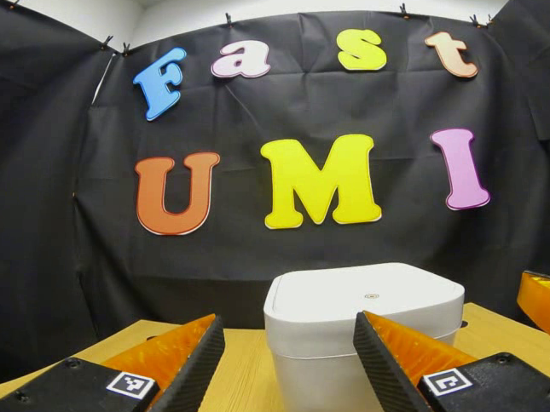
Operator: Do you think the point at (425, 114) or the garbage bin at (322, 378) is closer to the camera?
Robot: the garbage bin at (322, 378)
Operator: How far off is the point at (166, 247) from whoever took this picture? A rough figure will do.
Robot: about 78 centimetres
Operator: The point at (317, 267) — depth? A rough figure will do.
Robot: about 74 centimetres
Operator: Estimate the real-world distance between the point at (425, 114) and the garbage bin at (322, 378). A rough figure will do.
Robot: about 89 centimetres
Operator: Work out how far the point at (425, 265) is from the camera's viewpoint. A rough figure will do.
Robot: about 70 centimetres
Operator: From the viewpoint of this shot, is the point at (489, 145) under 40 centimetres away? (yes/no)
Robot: no
